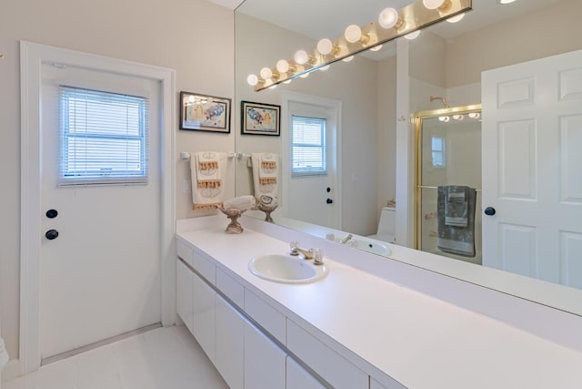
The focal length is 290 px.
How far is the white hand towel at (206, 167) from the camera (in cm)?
246.5
